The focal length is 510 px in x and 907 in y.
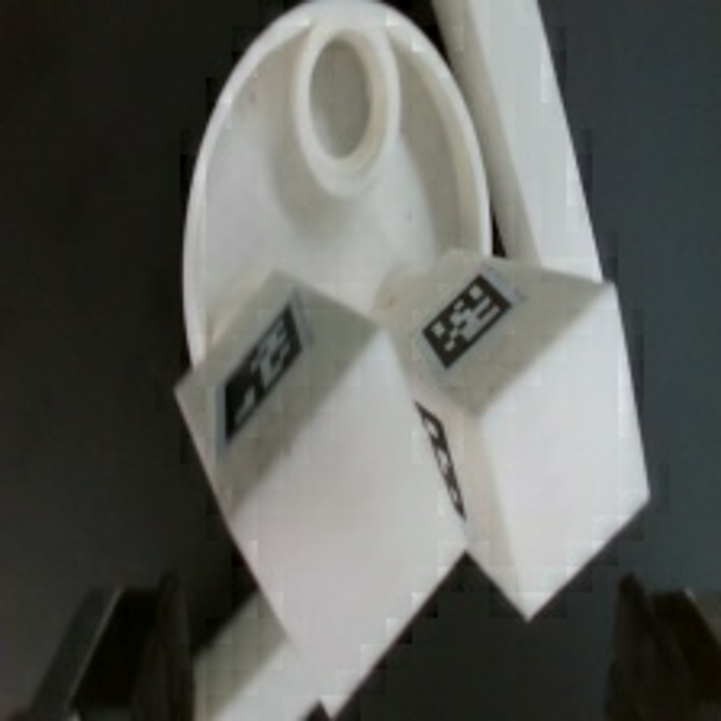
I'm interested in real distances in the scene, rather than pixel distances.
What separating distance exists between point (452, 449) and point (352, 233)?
0.071 metres

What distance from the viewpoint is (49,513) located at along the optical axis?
0.186 metres

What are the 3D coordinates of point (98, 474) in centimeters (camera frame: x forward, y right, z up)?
(18.8, -9.8, -2.5)

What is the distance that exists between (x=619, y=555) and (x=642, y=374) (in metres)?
0.054

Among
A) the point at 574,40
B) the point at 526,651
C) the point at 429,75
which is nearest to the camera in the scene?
the point at 429,75

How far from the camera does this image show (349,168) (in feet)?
0.567

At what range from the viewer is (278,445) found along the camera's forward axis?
0.311ft

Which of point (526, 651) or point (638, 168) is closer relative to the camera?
point (638, 168)

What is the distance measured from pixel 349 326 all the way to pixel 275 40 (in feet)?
0.239

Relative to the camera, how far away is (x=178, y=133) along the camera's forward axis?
17.5 centimetres

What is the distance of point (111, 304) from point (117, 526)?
4.9cm

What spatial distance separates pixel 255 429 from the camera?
0.342ft

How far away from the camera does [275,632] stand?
0.625 ft

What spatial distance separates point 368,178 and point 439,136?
3.1cm

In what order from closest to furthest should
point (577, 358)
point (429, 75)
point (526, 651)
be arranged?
point (577, 358) < point (429, 75) < point (526, 651)

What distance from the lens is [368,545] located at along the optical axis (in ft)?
0.330

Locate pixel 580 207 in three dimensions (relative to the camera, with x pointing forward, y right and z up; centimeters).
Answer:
(18.2, 7.7, 3.0)

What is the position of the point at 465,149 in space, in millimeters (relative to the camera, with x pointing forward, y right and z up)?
(169, 33, 38)

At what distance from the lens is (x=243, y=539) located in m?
0.094

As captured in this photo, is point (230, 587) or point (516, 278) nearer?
point (516, 278)

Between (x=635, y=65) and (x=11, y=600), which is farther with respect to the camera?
(x=635, y=65)

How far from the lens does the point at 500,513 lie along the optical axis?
119 mm

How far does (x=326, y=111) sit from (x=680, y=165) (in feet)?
0.522
